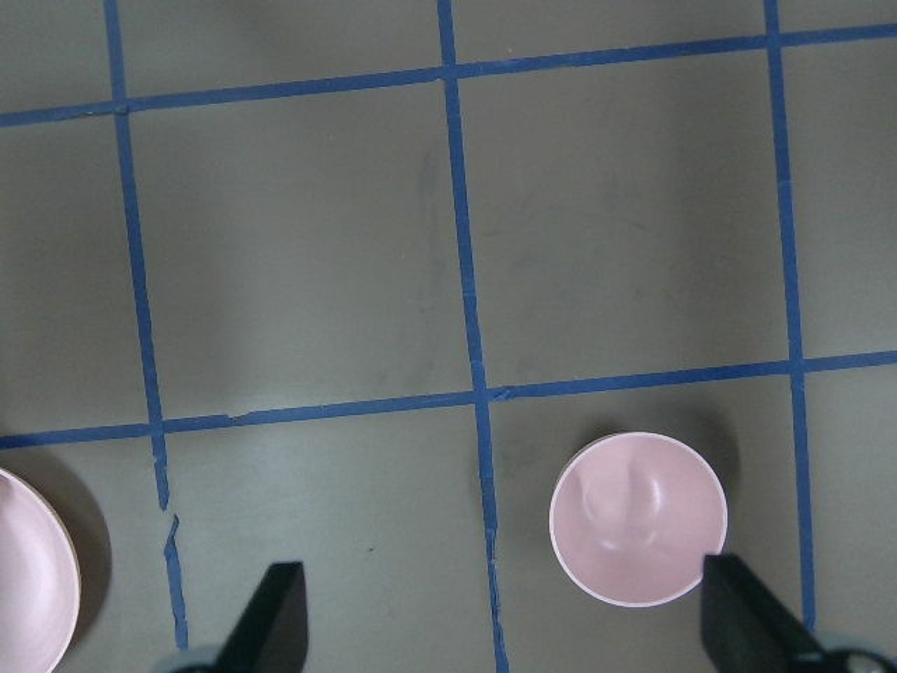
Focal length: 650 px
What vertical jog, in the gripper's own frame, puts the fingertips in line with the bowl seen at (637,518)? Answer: down by 10.9 cm
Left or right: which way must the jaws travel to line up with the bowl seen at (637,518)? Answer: right
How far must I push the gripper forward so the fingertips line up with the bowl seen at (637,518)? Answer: 31.6 cm
